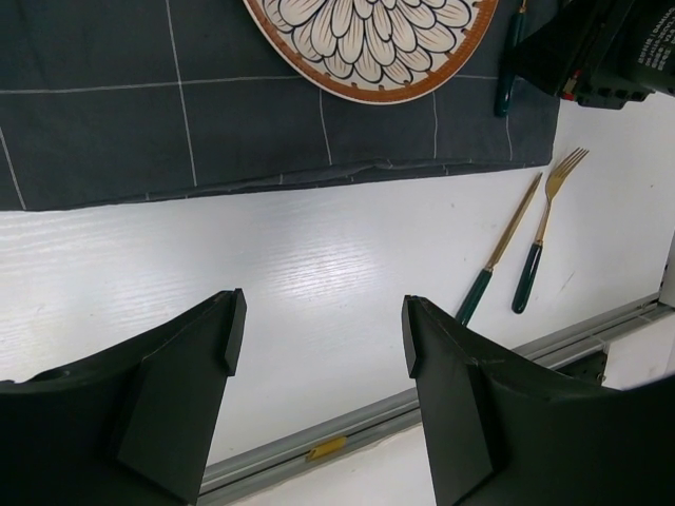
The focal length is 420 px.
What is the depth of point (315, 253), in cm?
34.2
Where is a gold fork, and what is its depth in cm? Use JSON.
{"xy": [559, 174], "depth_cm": 44.3}
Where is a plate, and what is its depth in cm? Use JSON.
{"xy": [371, 52], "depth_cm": 29.7}
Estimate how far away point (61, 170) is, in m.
0.239
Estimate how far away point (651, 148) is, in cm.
50.7
